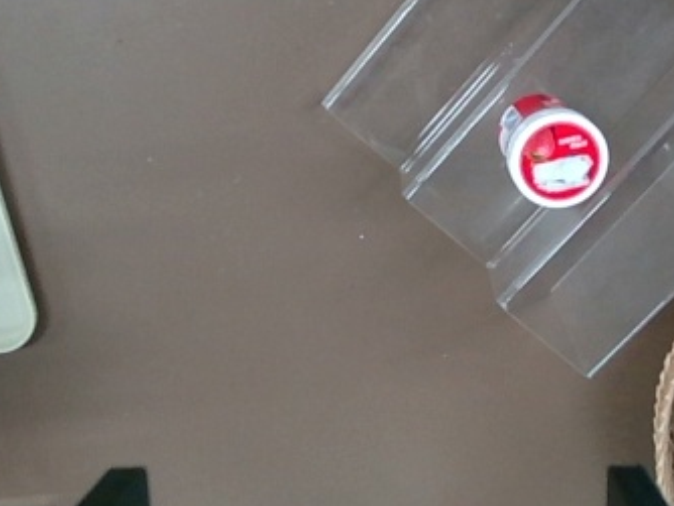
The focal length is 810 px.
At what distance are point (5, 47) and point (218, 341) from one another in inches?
10.39

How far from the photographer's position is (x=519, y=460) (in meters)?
0.671

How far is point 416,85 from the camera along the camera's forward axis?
56.9cm

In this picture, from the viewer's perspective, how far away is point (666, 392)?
586 millimetres

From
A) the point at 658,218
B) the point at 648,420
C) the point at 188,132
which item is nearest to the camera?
the point at 658,218

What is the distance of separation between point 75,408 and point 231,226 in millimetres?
202

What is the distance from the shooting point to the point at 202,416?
0.676 m

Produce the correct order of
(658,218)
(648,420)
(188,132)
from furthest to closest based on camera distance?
(648,420) → (188,132) → (658,218)

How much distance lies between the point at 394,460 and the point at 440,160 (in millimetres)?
264

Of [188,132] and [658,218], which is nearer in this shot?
[658,218]

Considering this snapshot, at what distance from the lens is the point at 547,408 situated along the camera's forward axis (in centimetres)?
65.3

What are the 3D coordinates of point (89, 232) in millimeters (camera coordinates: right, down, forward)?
(-184, -16, 630)

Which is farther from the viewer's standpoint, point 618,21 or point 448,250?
point 448,250

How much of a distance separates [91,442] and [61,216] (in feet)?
0.631

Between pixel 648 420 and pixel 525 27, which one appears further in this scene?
pixel 648 420

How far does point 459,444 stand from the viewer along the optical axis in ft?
2.196

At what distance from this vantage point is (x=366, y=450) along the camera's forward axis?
67.7 centimetres

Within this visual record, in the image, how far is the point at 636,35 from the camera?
54.6cm

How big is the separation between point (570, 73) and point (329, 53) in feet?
0.570

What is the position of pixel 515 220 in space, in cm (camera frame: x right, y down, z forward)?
(13.2, -2.4, 58.4)

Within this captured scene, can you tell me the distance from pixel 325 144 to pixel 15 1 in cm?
23.2

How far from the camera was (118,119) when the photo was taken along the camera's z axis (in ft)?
1.965

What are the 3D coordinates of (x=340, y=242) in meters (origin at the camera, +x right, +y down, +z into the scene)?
(0.003, -0.008, 0.616)
